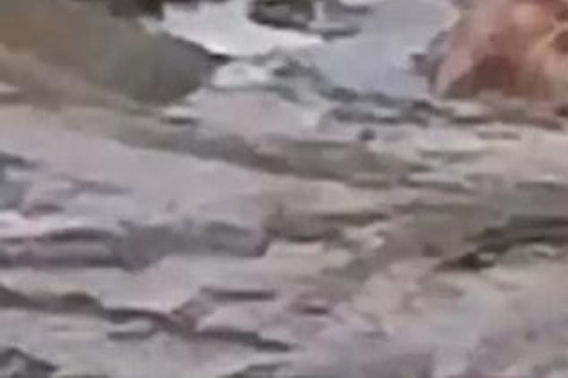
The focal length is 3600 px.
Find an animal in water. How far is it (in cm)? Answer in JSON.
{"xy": [549, 17], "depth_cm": 386.1}
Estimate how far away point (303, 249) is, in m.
3.545
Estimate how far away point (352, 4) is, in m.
3.958
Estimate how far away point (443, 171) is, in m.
3.677
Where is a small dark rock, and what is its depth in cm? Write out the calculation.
Location: (307, 13)
Edge pixels: (249, 8), (364, 13)
Size in the image = √((364 − 249)² + (13 − 8)²) = 115 px
Physical size ≈ 12.6 cm
Depth = focal length × physical size ÷ size in the image = 3600 × 12.6 ÷ 115 = 394.4 cm
